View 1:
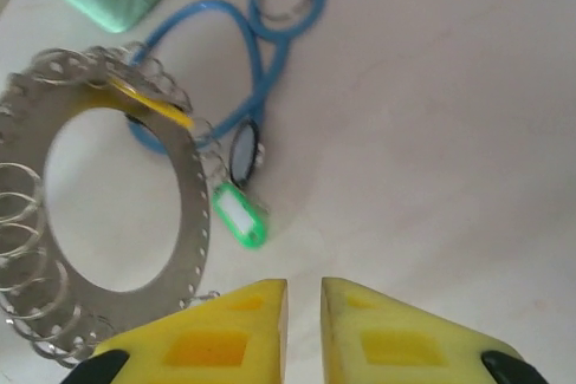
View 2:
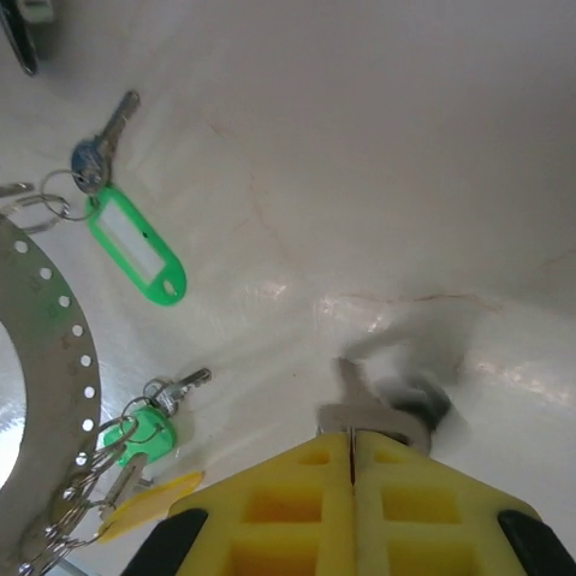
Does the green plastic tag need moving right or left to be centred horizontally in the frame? Right.
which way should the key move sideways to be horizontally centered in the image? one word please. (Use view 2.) Right.
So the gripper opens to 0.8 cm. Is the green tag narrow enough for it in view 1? No.
